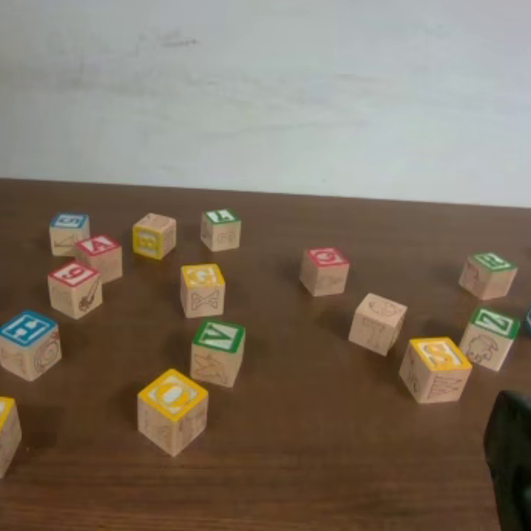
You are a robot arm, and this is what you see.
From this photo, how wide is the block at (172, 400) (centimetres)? 4.3 centimeters, roughly.
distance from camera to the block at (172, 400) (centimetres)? Roughly 28.7 centimeters from the viewpoint.
